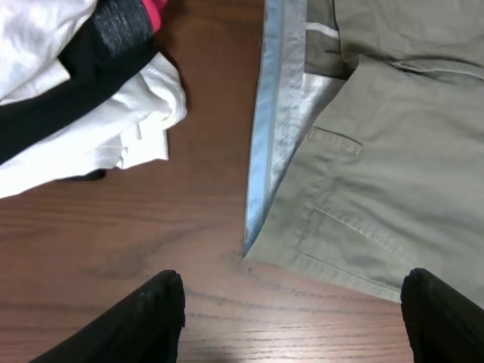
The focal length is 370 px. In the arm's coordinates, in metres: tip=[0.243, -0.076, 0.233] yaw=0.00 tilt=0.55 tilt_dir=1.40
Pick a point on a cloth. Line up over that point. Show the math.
Cloth: at (116, 137)
Going straight down, the gripper lands at: (267, 216)
Error right in the image ≈ -0.122 m
Error up in the image ≈ 0.066 m
Image right, in the arm's axes = (cos(yaw), sin(yaw)) = (cos(0.00), sin(0.00)) = (1.000, 0.000)
Image up, in the arm's axes = (-sin(yaw), cos(yaw)) = (0.000, 1.000)
Move = error right * image right + error up * image up = -0.122 * (1.000, 0.000) + 0.066 * (0.000, 1.000) = (-0.122, 0.066) m
Goal = tip + move = (0.243, -0.076) + (-0.122, 0.066) = (0.121, -0.010) m
Length of the move = sqrt((-0.122)^2 + 0.066^2) = 0.139 m
Lined up already (within 0.02 m)? 0.139 >= 0.02, so no
